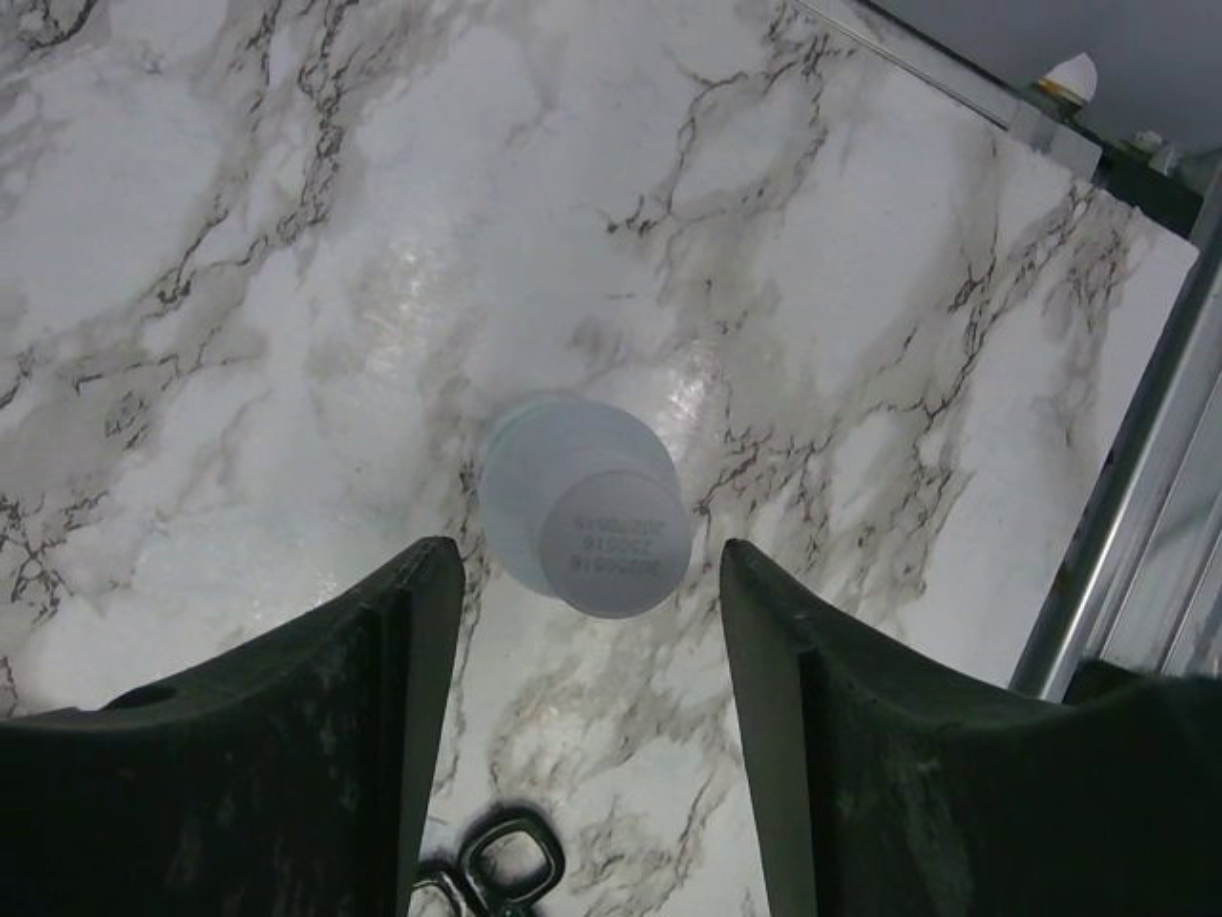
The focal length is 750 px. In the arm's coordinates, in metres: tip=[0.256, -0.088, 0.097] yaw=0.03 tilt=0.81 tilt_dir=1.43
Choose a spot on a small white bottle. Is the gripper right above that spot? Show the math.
Small white bottle: pixel (583, 516)
Spot straight below the gripper: (587, 562)
Offset right in the picture ≈ -0.003 m
Offset up in the picture ≈ 0.011 m
Picture right, in the arm's axes = (cos(yaw), sin(yaw)) = (cos(0.03), sin(0.03)) = (1.000, 0.030)
Picture up, in the arm's axes = (-sin(yaw), cos(yaw)) = (-0.030, 1.000)
Move = offset right × picture right + offset up × picture up = -0.003 × (1.000, 0.030) + 0.011 × (-0.030, 1.000) = (-0.003, 0.011) m
Goal = tip + move = (0.256, -0.088) + (-0.003, 0.011) = (0.253, -0.077) m
Distance to move = √((-0.003)² + 0.011²) = 0.011 m
Lined up (within 0.02 m)? 0.011 < 0.02, so yes
